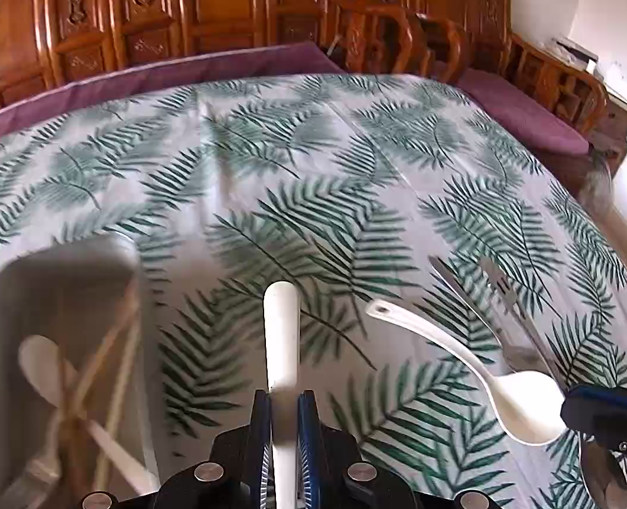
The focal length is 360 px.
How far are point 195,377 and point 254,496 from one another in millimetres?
162

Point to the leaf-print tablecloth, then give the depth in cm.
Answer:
(315, 176), 37.3 cm

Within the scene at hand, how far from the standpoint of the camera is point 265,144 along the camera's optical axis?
1.337 ft

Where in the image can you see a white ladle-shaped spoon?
[489,381]

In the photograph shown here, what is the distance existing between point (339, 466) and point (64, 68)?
131.3cm

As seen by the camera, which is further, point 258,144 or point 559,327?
point 258,144

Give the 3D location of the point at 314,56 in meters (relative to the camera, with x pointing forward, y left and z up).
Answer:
(0.984, -0.013, 0.600)

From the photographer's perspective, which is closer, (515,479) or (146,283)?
(515,479)

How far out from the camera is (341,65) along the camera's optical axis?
0.97 metres

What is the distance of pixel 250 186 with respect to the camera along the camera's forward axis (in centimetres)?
35.0

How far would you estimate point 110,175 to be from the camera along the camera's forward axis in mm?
354

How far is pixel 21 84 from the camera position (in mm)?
822

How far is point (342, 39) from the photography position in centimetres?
95.9

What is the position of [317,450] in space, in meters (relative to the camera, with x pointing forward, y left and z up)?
(0.082, -0.002, -0.049)

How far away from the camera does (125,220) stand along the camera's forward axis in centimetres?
30.6

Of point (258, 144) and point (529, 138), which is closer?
point (258, 144)

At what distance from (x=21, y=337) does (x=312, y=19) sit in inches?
47.87

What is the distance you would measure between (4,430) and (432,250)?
1.202 feet

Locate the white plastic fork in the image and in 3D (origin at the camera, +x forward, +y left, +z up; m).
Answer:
(282, 336), at (0.128, 0.011, -0.029)

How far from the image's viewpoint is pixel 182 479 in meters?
0.07
